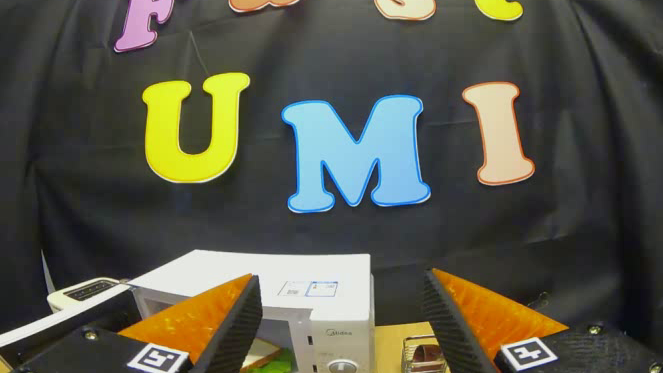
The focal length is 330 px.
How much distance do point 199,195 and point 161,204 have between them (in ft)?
0.399

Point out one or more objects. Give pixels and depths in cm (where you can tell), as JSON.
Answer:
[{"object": "open door", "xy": [46, 325]}, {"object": "small metal cup", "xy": [423, 362], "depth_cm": 44.1}, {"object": "microwave", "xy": [306, 297], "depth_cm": 46.3}]

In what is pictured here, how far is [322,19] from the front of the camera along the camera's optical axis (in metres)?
0.746

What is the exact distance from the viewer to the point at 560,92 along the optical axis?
2.313ft

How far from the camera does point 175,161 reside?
761 millimetres

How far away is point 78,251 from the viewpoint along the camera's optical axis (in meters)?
0.783

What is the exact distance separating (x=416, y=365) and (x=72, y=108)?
118.2cm

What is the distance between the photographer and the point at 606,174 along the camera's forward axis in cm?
64.4

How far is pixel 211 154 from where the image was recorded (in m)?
0.756

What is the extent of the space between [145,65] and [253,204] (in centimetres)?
55.5

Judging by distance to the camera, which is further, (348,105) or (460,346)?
(348,105)

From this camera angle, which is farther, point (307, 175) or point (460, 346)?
point (307, 175)

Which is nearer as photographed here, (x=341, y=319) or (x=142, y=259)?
(x=341, y=319)

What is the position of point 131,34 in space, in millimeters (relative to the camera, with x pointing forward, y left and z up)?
(740, 627, 501)

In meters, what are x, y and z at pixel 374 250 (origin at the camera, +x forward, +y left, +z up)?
(0.760, -0.102, -0.178)

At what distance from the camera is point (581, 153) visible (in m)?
0.687

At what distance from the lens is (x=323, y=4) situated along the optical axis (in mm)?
744

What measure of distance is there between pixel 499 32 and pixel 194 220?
102.4cm
